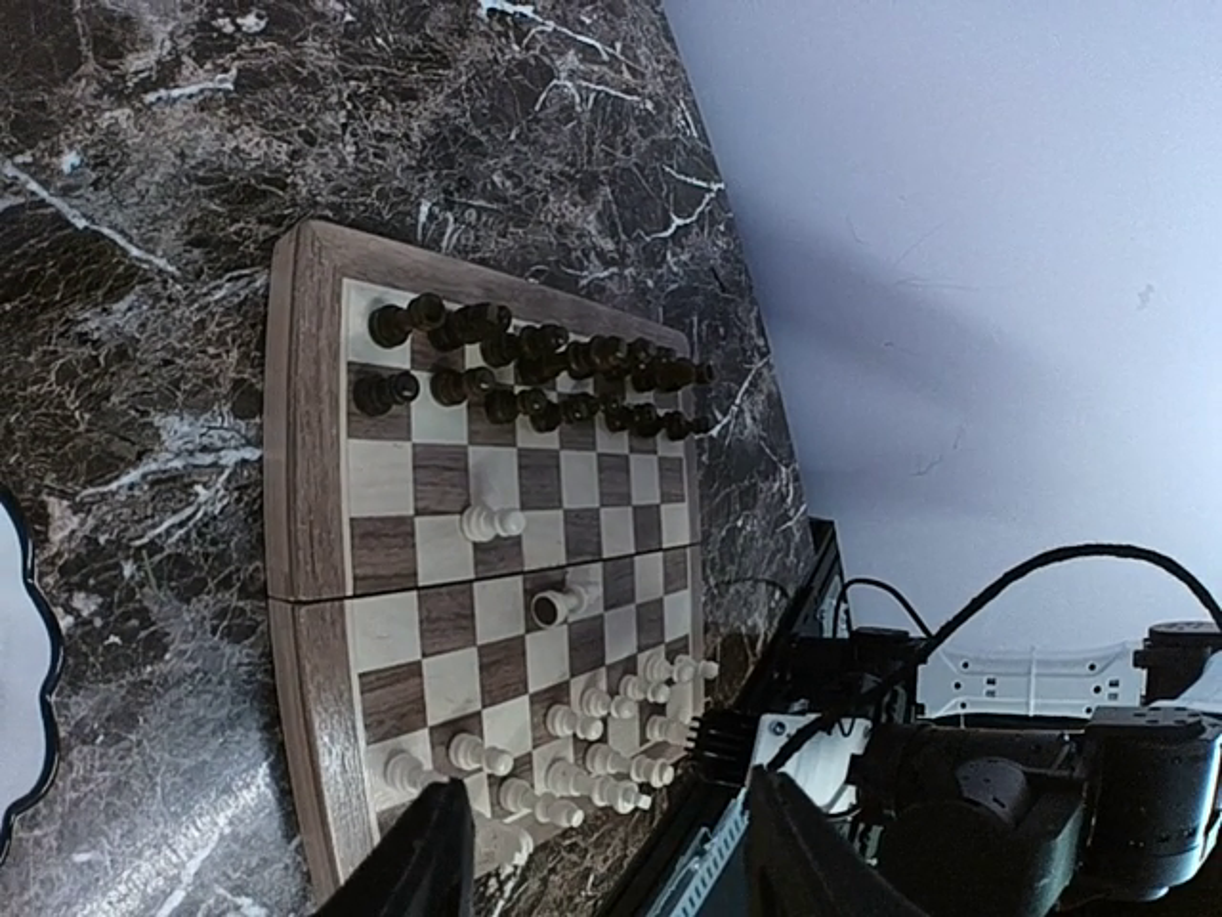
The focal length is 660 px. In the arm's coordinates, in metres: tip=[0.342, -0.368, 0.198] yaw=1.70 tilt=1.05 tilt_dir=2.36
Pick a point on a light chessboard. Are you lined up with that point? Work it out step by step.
Light chessboard: pixel (409, 644)
Going straight down, the gripper lands at: (201, 660)
Error right in the picture ~ 0.079 m
Error up in the picture ~ 0.005 m
Picture right, in the arm's axes = (cos(yaw), sin(yaw)) = (cos(1.70), sin(1.70)) = (-0.129, 0.992)
Picture up, in the arm's axes = (-sin(yaw), cos(yaw)) = (-0.992, -0.129)
Move = error right * picture right + error up * picture up = 0.079 * (-0.129, 0.992) + 0.005 * (-0.992, -0.129) = (-0.015, 0.078) m
Goal = tip + move = (0.342, -0.368) + (-0.015, 0.078) = (0.327, -0.290) m
Length of the move = sqrt((-0.015)**2 + 0.078**2) = 0.079 m
Lined up (within 0.02 m)? 0.079 >= 0.02, so no
